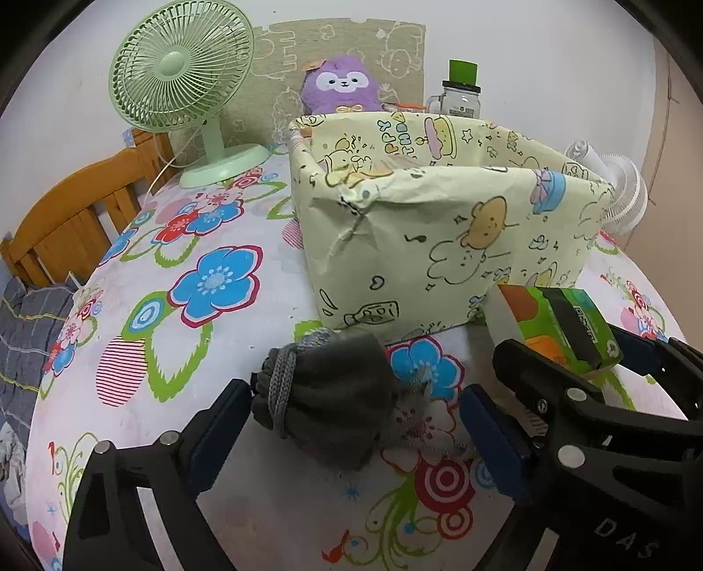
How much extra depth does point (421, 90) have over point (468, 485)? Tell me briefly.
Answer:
Approximately 33.5 cm.
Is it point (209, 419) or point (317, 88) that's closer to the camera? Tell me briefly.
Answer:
Point (209, 419).
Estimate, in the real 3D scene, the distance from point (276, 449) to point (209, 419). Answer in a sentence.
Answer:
My estimate is 5.1 cm.
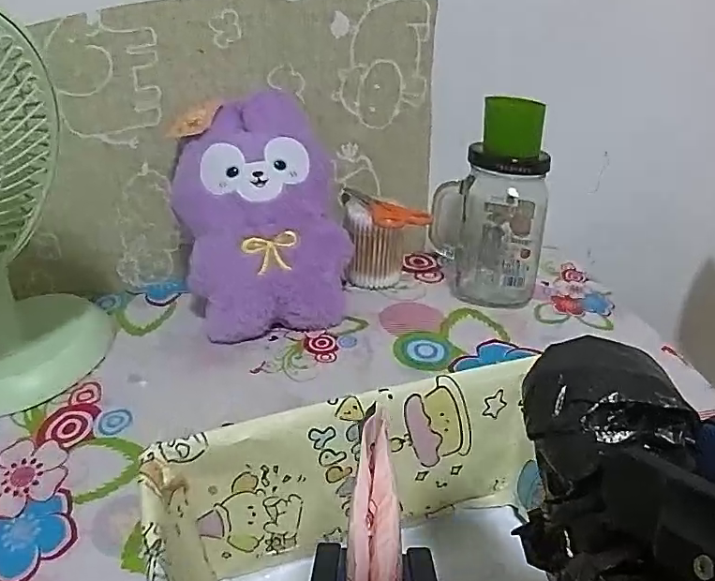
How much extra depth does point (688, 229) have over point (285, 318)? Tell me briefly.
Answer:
Approximately 25.3 cm.
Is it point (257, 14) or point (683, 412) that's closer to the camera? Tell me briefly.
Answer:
Point (683, 412).
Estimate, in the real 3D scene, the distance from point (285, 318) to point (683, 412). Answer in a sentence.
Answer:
My estimate is 37.6 cm.
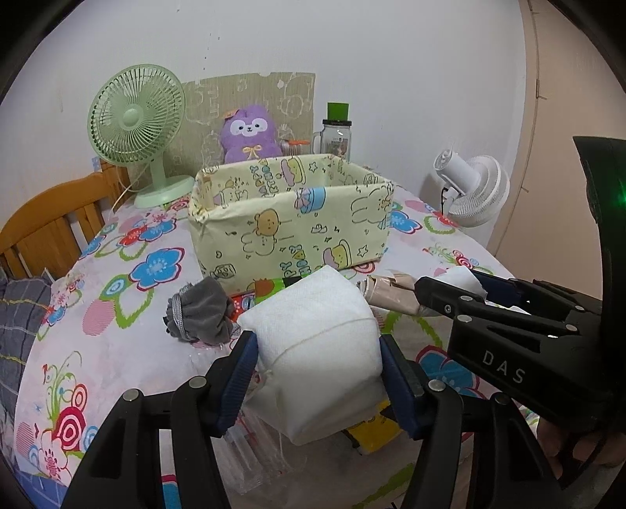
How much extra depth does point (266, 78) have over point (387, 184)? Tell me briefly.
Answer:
Approximately 25.6 cm.
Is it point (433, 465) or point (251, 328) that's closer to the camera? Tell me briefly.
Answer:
Point (433, 465).
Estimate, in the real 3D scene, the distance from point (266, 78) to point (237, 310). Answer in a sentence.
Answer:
My estimate is 62.0 cm.
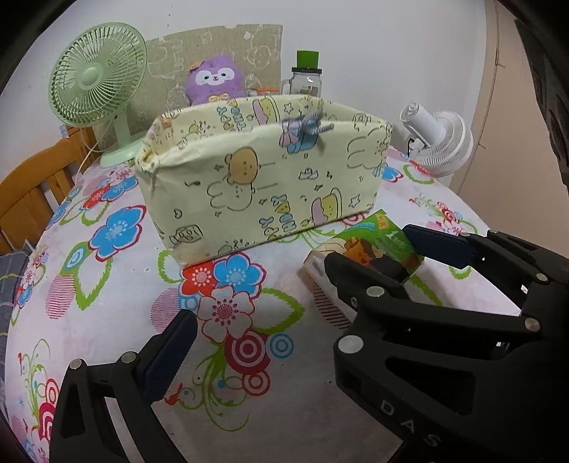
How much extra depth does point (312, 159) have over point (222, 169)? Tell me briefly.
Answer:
Approximately 2.5 cm.
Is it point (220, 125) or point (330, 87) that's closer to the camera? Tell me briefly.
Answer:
Point (220, 125).
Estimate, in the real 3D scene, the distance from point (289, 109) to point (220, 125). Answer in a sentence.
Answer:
My estimate is 9.2 cm.
